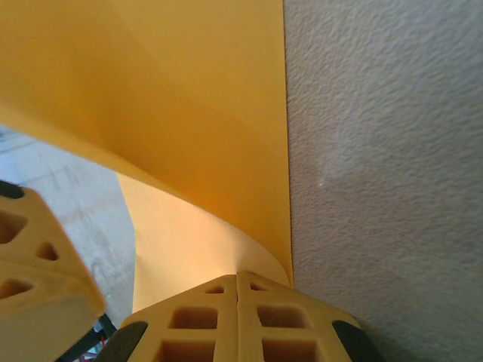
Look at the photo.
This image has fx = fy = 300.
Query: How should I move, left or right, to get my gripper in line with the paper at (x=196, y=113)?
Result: Pretty sure it's left.
